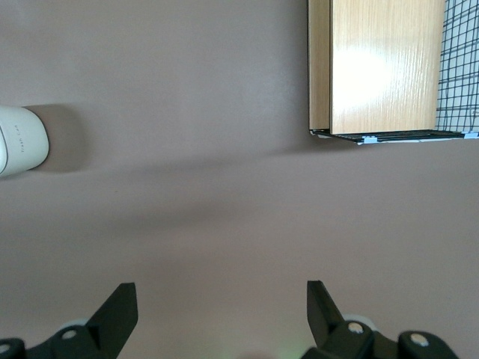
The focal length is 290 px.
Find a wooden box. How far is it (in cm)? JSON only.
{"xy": [374, 67], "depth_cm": 40.5}
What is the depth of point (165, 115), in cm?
57.3
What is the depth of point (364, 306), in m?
0.664
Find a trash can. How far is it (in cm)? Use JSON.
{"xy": [19, 140], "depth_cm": 49.8}
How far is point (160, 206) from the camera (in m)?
0.612
